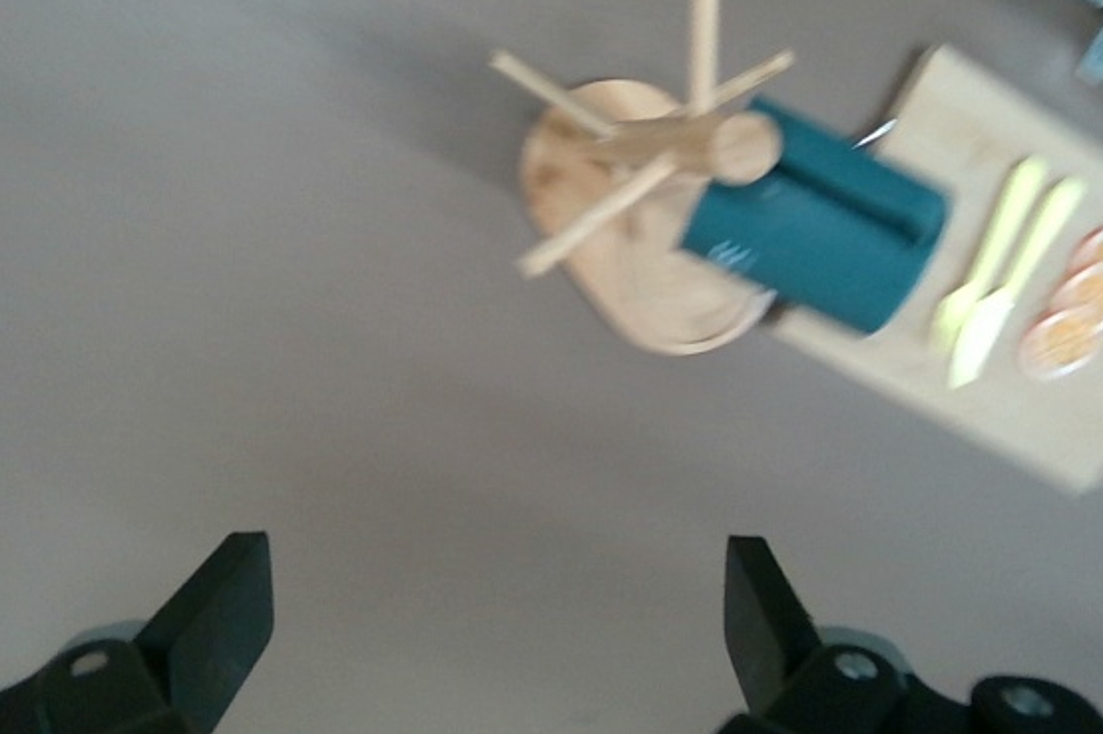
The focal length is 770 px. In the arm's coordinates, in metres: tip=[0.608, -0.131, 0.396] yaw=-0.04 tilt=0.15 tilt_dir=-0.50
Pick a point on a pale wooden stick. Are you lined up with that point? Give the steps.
Pale wooden stick: at (546, 255)
Spot straight below the gripper: (456, 292)
Offset right in the picture ≈ 0.031 m
Offset up in the picture ≈ 0.054 m
Picture right, in the arm's axes = (cos(yaw), sin(yaw)) = (cos(-0.04), sin(-0.04)) = (0.999, -0.040)
Picture up, in the arm's axes = (-sin(yaw), cos(yaw)) = (0.040, 0.999)
Move = offset right · picture right + offset up · picture up = 0.031 · (0.999, -0.040) + 0.054 · (0.040, 0.999) = (0.033, 0.053) m
New position = tip + move = (0.608, -0.131) + (0.033, 0.053) = (0.641, -0.078) m
Distance to move = √(0.033² + 0.053²) = 0.062 m
Lined up (within 0.02 m)? 0.062 ≥ 0.02, so no
